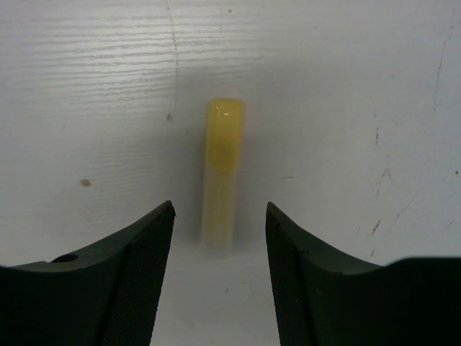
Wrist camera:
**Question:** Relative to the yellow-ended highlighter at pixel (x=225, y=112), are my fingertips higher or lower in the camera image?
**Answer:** lower

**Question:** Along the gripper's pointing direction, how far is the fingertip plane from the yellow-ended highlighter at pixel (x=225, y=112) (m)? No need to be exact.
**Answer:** 0.06 metres

